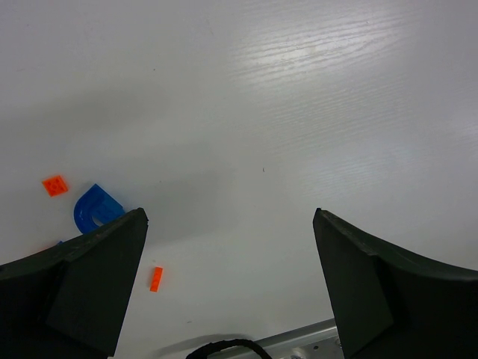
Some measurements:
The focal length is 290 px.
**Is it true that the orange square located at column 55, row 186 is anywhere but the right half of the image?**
yes

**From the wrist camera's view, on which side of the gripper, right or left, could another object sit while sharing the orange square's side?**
left

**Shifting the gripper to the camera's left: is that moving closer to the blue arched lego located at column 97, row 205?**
yes

